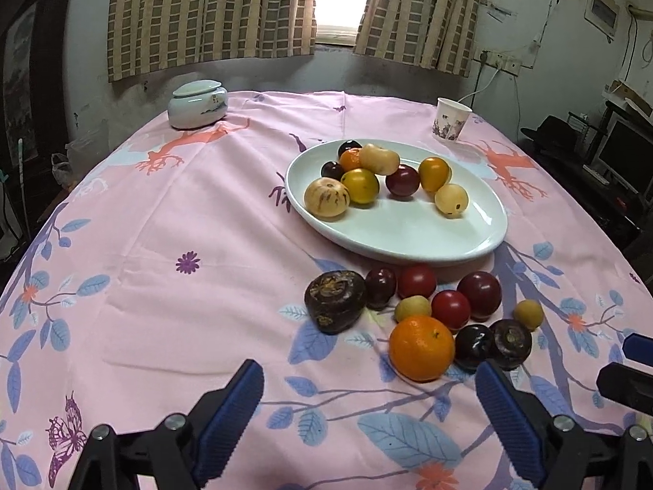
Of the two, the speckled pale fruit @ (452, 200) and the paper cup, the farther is the paper cup.
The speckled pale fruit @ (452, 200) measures 0.04 m across.
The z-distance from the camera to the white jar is 0.43 m.
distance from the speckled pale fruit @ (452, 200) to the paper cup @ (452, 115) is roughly 0.29 m
